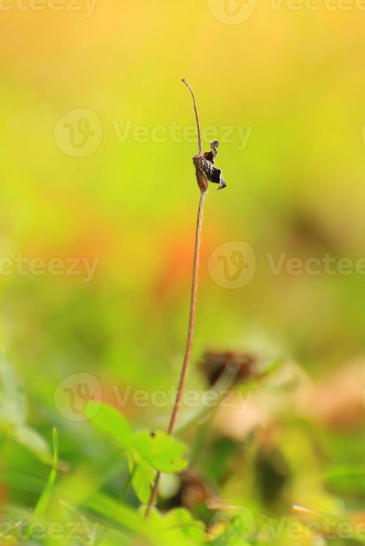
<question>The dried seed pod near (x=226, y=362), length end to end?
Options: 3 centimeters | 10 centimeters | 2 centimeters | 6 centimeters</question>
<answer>2 centimeters</answer>
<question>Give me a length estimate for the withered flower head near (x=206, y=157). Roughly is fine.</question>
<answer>3 centimeters.</answer>
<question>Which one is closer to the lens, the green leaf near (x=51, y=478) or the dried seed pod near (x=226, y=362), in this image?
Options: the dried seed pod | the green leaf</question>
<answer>the green leaf</answer>
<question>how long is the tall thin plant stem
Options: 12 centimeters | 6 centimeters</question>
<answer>12 centimeters</answer>
